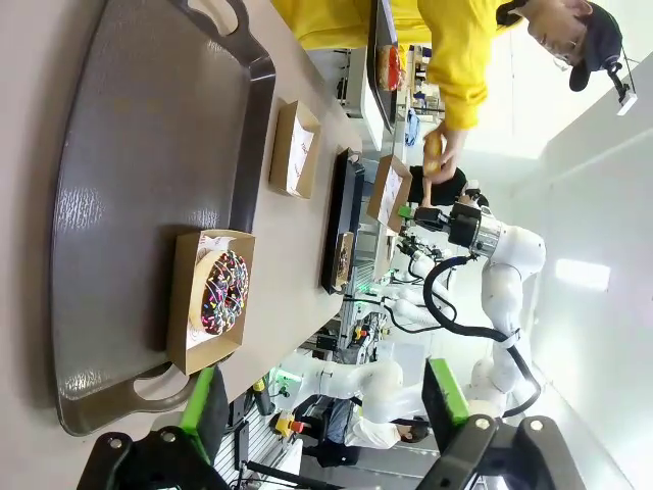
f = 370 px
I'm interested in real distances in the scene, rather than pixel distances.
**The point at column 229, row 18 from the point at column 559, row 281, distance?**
About 3.77 metres

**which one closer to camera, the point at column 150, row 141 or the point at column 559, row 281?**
The point at column 150, row 141

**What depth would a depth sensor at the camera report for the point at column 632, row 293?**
About 1.91 metres

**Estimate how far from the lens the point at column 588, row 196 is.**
About 2.73 metres

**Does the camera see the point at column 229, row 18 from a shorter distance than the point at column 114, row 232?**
Nope

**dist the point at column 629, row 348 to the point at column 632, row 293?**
About 0.38 metres

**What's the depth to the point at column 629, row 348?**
About 1.83 metres

